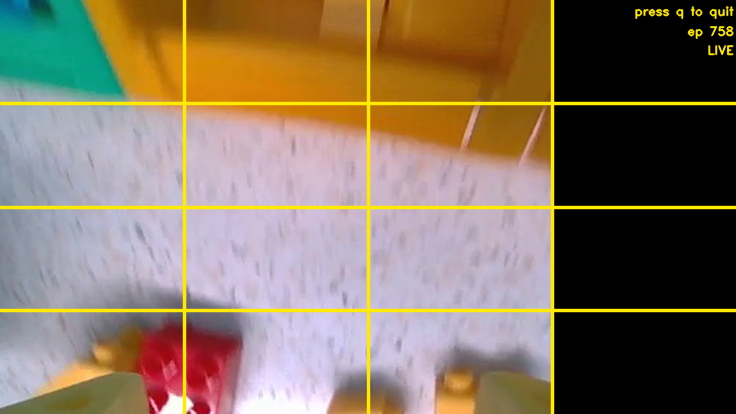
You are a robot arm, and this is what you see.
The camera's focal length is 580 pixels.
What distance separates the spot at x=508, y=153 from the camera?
15.2 cm.
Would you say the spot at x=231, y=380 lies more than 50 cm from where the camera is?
No.
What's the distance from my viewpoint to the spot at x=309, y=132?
20.1 cm.
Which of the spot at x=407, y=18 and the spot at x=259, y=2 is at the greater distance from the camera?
The spot at x=259, y=2.
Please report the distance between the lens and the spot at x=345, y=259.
20.2 cm.
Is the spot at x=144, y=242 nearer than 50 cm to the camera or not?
Yes.
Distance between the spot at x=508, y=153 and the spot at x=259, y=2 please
10.0 cm.
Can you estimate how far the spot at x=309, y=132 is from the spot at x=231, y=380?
9.3 cm.
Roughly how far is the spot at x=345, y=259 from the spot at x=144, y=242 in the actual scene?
7.8 cm.
